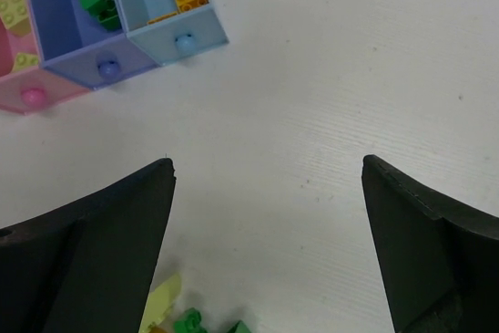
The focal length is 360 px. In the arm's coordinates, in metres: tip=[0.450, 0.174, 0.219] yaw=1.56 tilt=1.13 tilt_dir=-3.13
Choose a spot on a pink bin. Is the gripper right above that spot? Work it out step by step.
Pink bin: pixel (28, 89)
Spot straight below the gripper: (285, 192)
Error right in the picture ~ -0.222 m
Error up in the picture ~ 0.088 m
Picture right, in the arm's axes = (cos(yaw), sin(yaw)) = (cos(1.56), sin(1.56)) = (0.011, 1.000)
Picture up, in the arm's axes = (-sin(yaw), cos(yaw)) = (-1.000, 0.011)
Move = error right * picture right + error up * picture up = -0.222 * (0.011, 1.000) + 0.088 * (-1.000, 0.011) = (-0.090, -0.221) m
Goal = tip + move = (0.450, 0.174) + (-0.090, -0.221) = (0.360, -0.047) m
Distance to move = sqrt((-0.090)**2 + (-0.221)**2) = 0.239 m
Lined up (within 0.02 m)? 0.239 >= 0.02, so no
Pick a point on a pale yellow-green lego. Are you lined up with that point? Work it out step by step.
Pale yellow-green lego: pixel (162, 298)
Spot straight below the gripper: (285, 192)
Error right in the picture ~ -0.101 m
Error up in the picture ~ -0.085 m
Picture right, in the arm's axes = (cos(yaw), sin(yaw)) = (cos(1.56), sin(1.56)) = (0.011, 1.000)
Picture up, in the arm's axes = (-sin(yaw), cos(yaw)) = (-1.000, 0.011)
Move = error right * picture right + error up * picture up = -0.101 * (0.011, 1.000) + (-0.085) * (-1.000, 0.011) = (0.084, -0.102) m
Goal = tip + move = (0.450, 0.174) + (0.084, -0.102) = (0.534, 0.072) m
Distance to move = sqrt(0.084**2 + (-0.102)**2) = 0.132 m
Lined up (within 0.02 m)? 0.132 >= 0.02, so no
